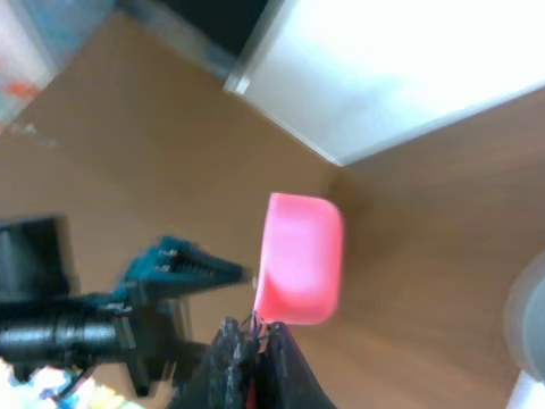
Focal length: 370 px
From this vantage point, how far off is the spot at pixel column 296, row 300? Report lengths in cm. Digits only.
10.5
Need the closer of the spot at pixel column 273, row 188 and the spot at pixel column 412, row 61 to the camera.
spot at pixel column 412, row 61
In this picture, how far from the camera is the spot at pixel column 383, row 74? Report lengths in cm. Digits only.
70.7
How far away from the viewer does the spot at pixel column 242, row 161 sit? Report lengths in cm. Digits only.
101.9
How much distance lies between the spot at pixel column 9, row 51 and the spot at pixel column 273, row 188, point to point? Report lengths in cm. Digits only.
217.4
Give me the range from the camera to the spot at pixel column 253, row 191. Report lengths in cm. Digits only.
101.7
